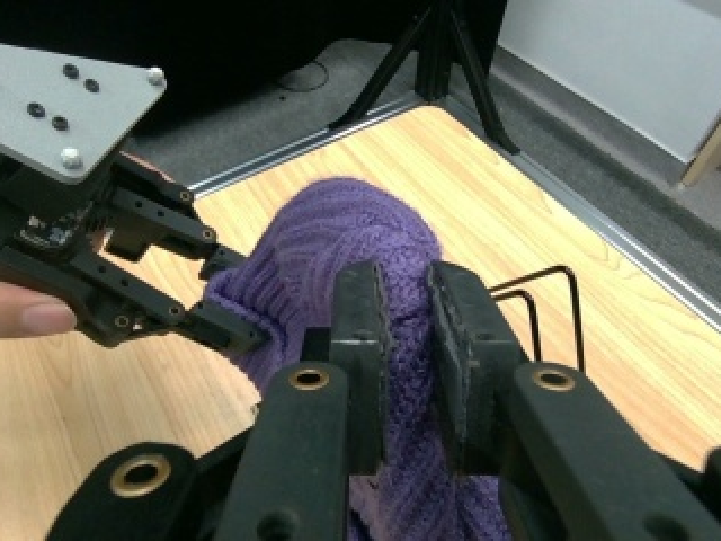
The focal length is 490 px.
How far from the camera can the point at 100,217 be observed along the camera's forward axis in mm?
214

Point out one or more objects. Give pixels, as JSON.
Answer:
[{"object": "hat", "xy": [336, 242]}]

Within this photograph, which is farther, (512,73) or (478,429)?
(512,73)

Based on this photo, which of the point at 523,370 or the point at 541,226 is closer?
the point at 523,370

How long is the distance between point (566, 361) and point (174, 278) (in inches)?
13.74

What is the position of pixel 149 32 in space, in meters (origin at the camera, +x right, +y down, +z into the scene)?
(-0.540, -0.611, 1.250)

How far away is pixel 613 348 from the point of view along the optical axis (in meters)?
0.400

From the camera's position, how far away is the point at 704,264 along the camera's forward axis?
1190 mm

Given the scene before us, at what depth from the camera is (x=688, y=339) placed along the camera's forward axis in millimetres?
404

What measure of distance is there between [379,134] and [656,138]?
1.136 m

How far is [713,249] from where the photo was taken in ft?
4.003

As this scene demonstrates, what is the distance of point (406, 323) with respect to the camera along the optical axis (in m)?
0.099

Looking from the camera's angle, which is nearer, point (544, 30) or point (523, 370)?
point (523, 370)

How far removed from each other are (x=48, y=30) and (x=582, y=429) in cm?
141.4

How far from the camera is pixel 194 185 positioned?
1371mm

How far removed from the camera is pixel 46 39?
1.129 metres

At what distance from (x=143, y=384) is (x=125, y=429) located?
3.6 centimetres

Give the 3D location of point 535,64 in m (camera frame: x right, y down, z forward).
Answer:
(0.563, -0.665, 1.568)
